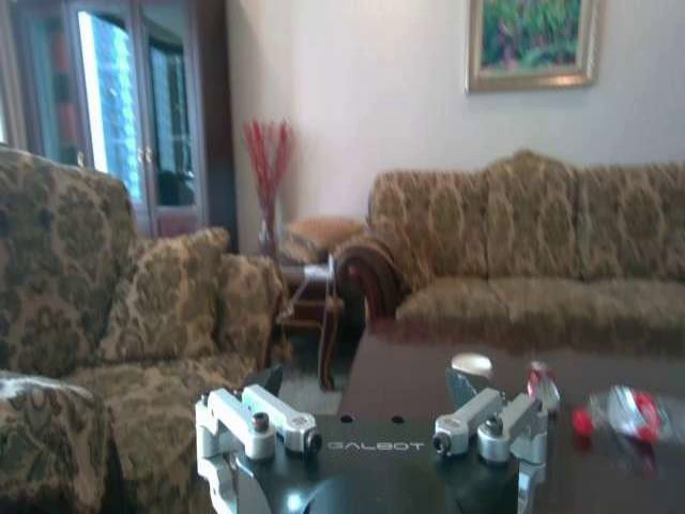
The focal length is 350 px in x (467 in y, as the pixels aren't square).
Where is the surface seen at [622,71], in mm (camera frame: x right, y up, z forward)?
(1782, 909, 2208)

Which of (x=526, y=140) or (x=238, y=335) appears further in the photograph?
(x=526, y=140)

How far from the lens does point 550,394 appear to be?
2.404 ft

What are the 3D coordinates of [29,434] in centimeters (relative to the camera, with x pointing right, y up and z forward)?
(-44.9, -18.6, 49.6)

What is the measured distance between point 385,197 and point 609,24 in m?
1.640

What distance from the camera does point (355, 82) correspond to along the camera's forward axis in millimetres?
2523

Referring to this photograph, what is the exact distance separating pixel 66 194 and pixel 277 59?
1749mm

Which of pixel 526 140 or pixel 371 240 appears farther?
pixel 526 140

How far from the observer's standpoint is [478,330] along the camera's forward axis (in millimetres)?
1195

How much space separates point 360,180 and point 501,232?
3.345 ft

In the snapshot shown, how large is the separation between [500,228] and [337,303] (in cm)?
110.4

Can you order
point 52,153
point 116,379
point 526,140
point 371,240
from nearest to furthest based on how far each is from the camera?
point 116,379 → point 371,240 → point 526,140 → point 52,153

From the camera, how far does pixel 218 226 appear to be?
7.972 ft

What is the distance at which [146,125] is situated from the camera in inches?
95.40

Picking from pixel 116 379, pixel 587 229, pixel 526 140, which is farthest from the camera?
pixel 526 140

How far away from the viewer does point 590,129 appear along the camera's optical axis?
2277 mm

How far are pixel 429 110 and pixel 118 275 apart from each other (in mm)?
2032

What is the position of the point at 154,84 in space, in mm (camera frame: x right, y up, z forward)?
(-1318, 917, 2404)

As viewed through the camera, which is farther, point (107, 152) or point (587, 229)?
point (107, 152)

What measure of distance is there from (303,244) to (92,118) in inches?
70.01

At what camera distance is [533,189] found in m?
2.116

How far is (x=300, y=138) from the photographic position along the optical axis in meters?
2.642

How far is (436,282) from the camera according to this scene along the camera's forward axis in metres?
1.976
